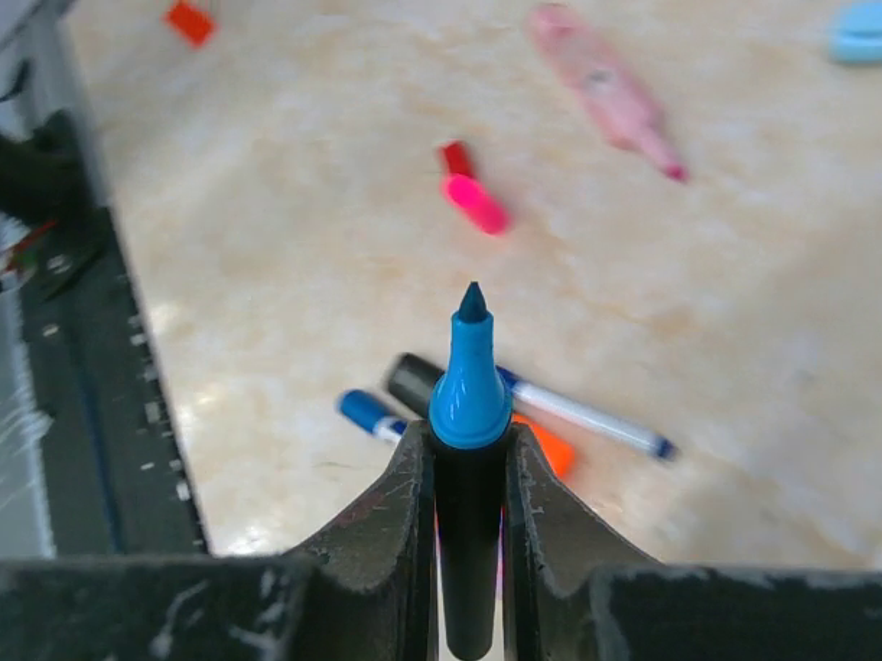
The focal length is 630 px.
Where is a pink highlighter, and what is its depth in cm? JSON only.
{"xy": [627, 114], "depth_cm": 29.3}
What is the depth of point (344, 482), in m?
0.326
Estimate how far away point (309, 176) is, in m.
0.403
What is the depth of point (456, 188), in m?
0.305
